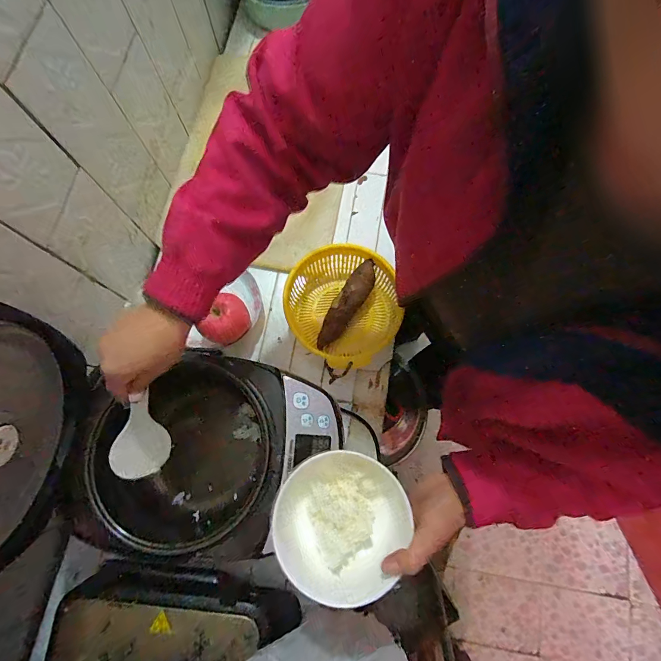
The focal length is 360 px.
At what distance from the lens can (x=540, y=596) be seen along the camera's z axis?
1.231 metres

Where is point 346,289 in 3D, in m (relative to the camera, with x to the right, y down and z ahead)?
(0.028, -0.073, 0.654)

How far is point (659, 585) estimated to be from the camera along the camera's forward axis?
1.038 m

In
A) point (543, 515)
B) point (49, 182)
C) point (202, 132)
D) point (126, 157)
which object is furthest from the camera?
point (202, 132)

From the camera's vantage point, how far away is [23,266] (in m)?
0.447

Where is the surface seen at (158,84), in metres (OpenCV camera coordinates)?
(-0.301, -0.429, 0.637)

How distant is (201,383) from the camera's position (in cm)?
58.5

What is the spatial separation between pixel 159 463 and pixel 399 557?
31.5cm

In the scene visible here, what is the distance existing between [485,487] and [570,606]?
1.246 m

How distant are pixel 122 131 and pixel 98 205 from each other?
0.422 ft

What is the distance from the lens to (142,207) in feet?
2.171

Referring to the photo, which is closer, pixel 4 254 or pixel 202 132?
pixel 4 254

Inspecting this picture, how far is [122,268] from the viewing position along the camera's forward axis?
0.626 metres

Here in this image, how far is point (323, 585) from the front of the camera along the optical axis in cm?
36.1

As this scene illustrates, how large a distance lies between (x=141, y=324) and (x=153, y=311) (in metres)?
0.017

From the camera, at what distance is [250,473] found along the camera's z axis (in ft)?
1.846

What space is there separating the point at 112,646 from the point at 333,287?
0.620 metres

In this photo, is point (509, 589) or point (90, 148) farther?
point (509, 589)

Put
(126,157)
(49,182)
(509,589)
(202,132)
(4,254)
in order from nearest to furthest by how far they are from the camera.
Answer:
(4,254) < (49,182) < (126,157) < (202,132) < (509,589)

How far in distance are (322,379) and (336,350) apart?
5.9 cm

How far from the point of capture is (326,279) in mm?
720

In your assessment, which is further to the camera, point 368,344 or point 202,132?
point 202,132

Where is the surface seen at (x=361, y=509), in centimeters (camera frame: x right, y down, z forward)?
(3.3, 19.0, 38.8)
